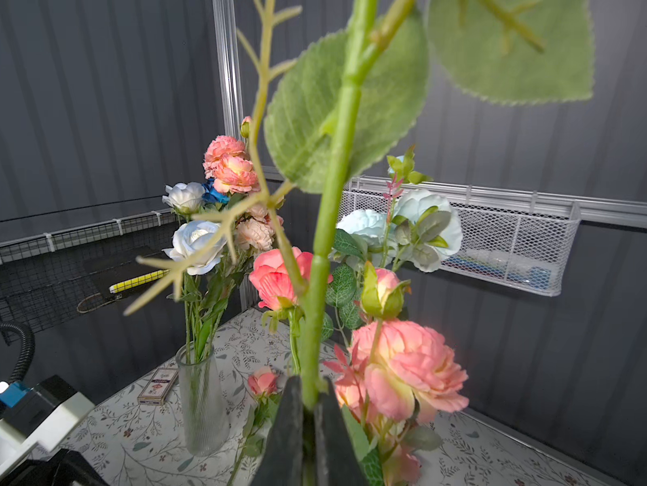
1. Quick one: depth of pixel (434, 352), in cm? Answer in a sentence.
The distance between the lens and pixel (434, 352) is 17.0 cm.
2. Compute the depth of pixel (528, 304) in camera coordinates. Report lengths in cm. Answer in a sentence.
The photo places pixel (528, 304) at a depth of 54.2 cm.
3. Which of pixel (216, 170) and pixel (489, 384) is at the greater distance from the camera? Answer in a sentence.
Ranking pixel (216, 170) and pixel (489, 384) by depth, the farther comes out as pixel (489, 384).
4. In terms of depth, which comes first from the camera: pixel (292, 438) or pixel (258, 418)? Answer in a sentence.
In the depth comparison of pixel (292, 438) and pixel (258, 418), the closer one is pixel (292, 438).
